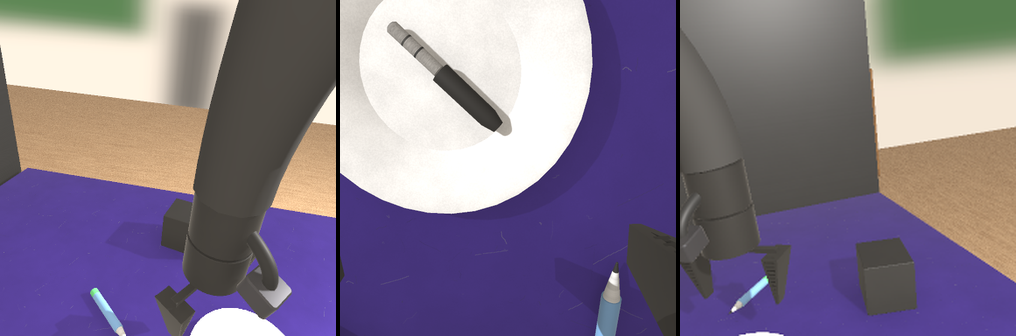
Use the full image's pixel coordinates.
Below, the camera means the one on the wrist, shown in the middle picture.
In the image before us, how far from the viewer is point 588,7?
14.3 centimetres

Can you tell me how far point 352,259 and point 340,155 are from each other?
0.250ft

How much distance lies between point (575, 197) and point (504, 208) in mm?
42

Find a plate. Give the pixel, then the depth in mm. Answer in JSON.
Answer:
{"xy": [430, 130], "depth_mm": 159}

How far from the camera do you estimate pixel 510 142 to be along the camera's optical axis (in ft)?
0.510

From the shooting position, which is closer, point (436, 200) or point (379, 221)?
point (436, 200)

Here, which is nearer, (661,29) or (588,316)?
(661,29)

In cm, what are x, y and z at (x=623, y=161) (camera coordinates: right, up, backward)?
(6.4, 0.4, -16.7)

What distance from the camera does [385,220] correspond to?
0.181 m

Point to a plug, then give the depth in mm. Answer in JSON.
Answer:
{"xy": [448, 80], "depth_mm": 141}

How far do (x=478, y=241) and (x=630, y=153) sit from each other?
10.2cm

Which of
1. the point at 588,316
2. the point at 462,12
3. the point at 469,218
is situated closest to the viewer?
the point at 462,12

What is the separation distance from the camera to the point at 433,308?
202mm

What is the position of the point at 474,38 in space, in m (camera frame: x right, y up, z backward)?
(-0.016, 0.062, -0.144)

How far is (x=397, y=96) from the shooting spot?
0.505ft

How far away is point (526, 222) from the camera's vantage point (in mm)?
180

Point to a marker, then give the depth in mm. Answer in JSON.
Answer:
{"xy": [609, 306], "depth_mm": 184}

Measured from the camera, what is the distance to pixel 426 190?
16.0 cm

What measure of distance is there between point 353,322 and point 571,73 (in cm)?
21.4

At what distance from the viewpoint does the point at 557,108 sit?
0.145 m
